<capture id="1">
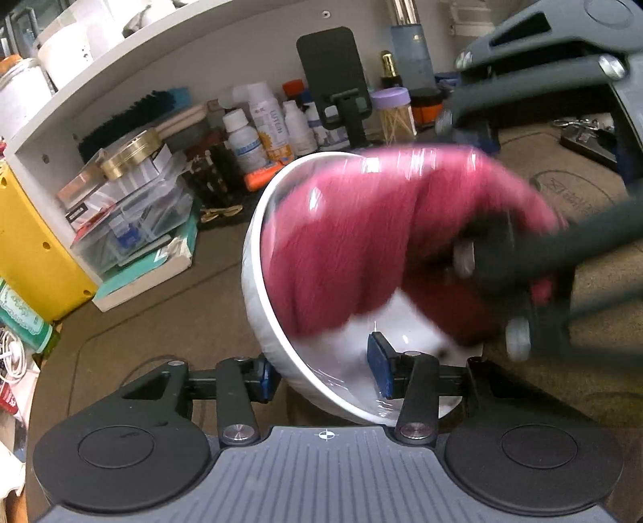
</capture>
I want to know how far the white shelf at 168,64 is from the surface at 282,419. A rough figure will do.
0.47m
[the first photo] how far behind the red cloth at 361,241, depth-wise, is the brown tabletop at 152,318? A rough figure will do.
0.17m
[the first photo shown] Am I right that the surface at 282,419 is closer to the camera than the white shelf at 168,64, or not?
yes
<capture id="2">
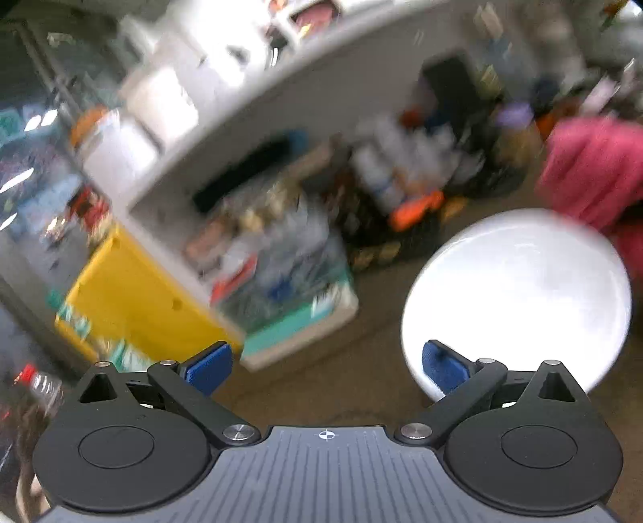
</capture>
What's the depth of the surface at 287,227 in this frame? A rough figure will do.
0.31m
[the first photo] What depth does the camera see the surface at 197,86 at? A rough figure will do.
0.35m
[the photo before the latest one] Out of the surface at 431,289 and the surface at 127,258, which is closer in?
the surface at 431,289
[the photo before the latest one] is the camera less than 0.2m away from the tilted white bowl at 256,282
yes
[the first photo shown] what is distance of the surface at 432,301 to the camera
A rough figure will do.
0.11m
